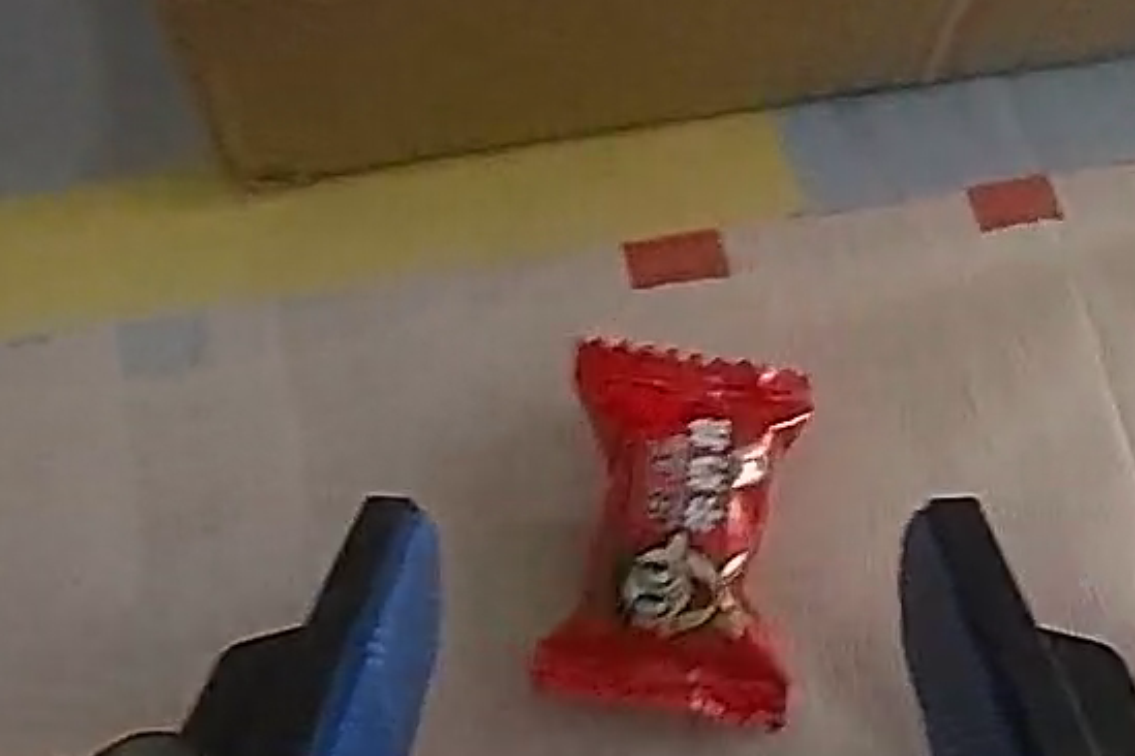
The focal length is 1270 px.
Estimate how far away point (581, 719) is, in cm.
14.0
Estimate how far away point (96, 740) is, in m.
0.13
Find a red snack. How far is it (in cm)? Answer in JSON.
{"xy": [664, 624], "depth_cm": 13.6}
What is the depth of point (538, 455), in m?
0.16
